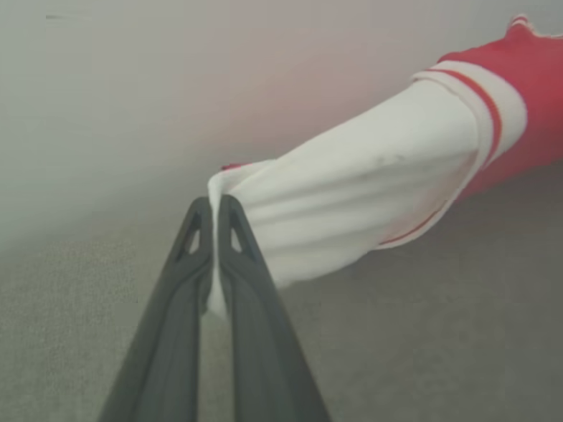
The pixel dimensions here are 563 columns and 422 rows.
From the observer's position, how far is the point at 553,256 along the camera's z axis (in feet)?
0.915

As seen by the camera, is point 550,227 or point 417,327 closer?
point 417,327

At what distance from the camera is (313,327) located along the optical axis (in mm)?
238

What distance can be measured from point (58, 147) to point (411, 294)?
39.2cm

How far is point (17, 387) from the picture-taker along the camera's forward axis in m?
0.206

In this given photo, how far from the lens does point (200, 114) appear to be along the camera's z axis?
0.418 meters

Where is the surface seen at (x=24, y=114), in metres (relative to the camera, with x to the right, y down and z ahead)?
(-0.281, -0.105, 0.340)

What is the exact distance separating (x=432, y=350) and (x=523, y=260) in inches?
4.27

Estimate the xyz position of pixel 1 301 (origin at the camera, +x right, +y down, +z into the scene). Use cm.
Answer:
(-22.6, 7.5, 25.9)

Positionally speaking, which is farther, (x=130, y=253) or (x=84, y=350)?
(x=130, y=253)

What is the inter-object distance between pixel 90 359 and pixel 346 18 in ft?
1.398

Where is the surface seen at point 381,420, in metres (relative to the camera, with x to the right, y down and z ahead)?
(0.052, 0.110, 0.199)

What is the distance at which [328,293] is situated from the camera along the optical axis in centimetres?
25.8

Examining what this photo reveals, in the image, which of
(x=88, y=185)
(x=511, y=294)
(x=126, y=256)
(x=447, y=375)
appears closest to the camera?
(x=447, y=375)

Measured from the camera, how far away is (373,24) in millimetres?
426

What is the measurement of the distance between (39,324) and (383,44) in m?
0.474

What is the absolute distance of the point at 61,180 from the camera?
1.331 ft

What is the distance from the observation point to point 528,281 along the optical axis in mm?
263

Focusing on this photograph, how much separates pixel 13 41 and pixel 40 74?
0.038 m

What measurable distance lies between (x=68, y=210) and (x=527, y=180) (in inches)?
20.30

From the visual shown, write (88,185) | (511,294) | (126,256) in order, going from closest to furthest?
(511,294) → (126,256) → (88,185)

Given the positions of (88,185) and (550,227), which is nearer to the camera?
(550,227)

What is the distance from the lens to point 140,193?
458 mm
